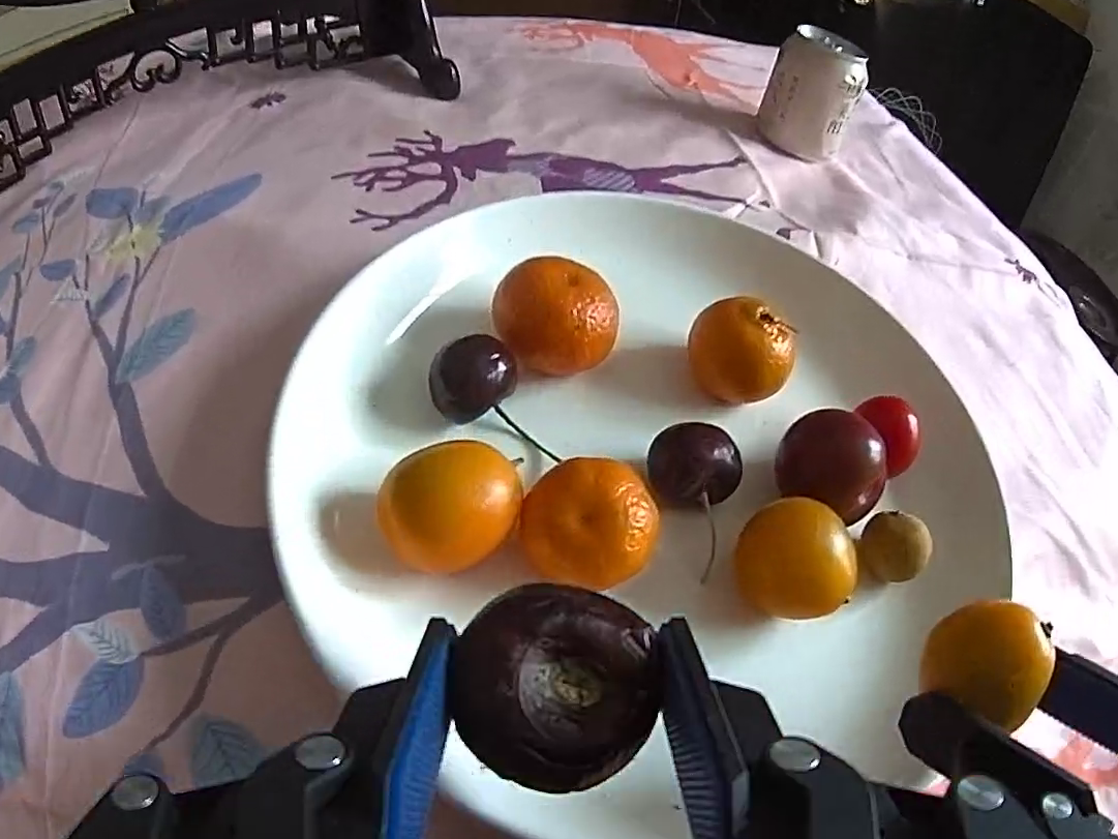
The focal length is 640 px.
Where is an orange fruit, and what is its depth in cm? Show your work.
Position in the image: (551, 307)
Endpoints: (516, 265), (598, 363)
Apparent size = √((598 - 516)² + (363 - 265)²) = 128 px
True size ≈ 4.5 cm
Depth = focal length · true size / apparent size = 640 · 4.5 / 128 = 22.5 cm
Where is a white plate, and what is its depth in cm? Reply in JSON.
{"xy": [839, 676], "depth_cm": 18.4}
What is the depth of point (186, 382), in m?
0.217
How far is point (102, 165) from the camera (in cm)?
29.6
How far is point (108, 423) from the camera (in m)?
0.204
